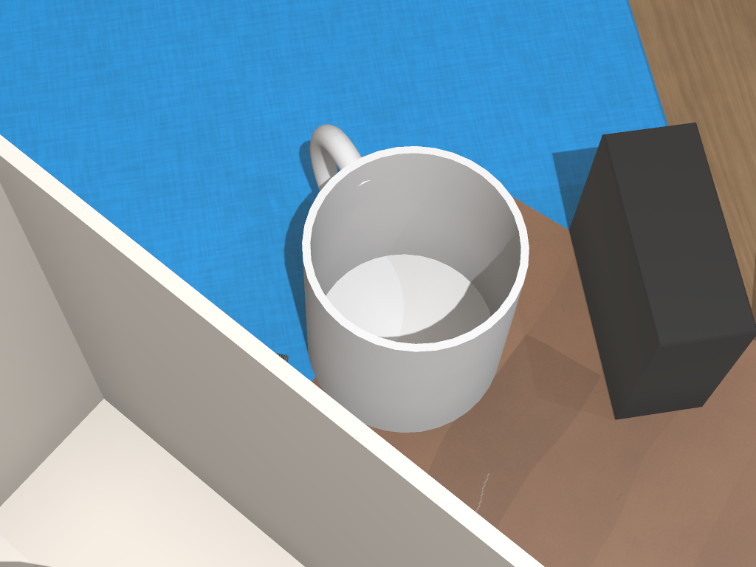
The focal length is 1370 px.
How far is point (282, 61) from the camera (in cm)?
64.4
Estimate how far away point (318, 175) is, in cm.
57.4
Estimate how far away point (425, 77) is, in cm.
64.2
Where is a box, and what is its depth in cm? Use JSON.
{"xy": [659, 272], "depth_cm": 50.9}
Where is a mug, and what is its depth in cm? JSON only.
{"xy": [408, 280], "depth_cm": 59.5}
